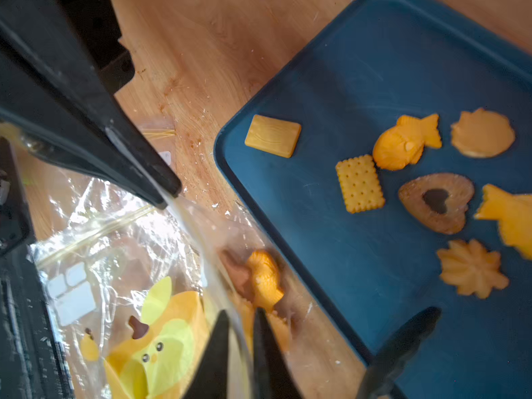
how far till the fingertips are even with the fish cookie near (262, 275)
Roughly is fine. Answer in a sentence. Answer: The forward distance from the fingertips along the gripper's pointing direction to the fish cookie near (262, 275) is 4 in.
The fish cookie near (262, 275), left of the hand or right of it? Answer in a sentence. Answer: In this image, the fish cookie near (262, 275) sits on the gripper's right.
